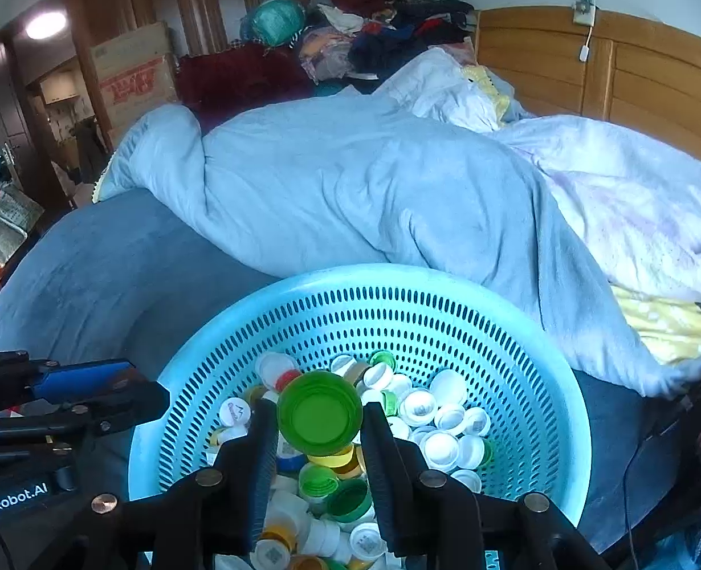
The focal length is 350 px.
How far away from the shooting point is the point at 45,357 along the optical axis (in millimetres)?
446

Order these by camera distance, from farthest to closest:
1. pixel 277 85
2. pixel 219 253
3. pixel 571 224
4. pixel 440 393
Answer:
1. pixel 277 85
2. pixel 219 253
3. pixel 571 224
4. pixel 440 393

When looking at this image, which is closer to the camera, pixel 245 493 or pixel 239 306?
pixel 245 493

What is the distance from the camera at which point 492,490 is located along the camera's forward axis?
25.4 cm

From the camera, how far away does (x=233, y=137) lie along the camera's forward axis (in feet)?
3.262

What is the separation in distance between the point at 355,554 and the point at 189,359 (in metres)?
0.227

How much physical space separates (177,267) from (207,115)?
1035 mm

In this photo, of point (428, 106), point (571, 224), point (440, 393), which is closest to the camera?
point (440, 393)

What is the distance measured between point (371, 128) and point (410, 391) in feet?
2.582

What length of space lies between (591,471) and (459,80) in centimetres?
120.1

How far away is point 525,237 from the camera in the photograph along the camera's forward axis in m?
0.425

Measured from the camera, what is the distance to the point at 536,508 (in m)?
0.058

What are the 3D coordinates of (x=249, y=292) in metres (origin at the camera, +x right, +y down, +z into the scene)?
(-0.162, 0.010, 0.547)

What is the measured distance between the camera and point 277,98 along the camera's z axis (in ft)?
4.726

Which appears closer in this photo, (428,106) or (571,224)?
(571,224)

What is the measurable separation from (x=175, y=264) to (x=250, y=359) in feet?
1.284

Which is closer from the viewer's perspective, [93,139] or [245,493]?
[245,493]

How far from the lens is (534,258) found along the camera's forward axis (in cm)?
40.6

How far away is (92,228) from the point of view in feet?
2.908

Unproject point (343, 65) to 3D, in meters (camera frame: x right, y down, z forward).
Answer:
(-0.003, -1.029, 1.408)

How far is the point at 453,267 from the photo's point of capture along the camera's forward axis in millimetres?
420

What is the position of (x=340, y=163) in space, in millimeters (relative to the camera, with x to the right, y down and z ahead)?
(-16, -248, 686)

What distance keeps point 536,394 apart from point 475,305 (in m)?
0.102
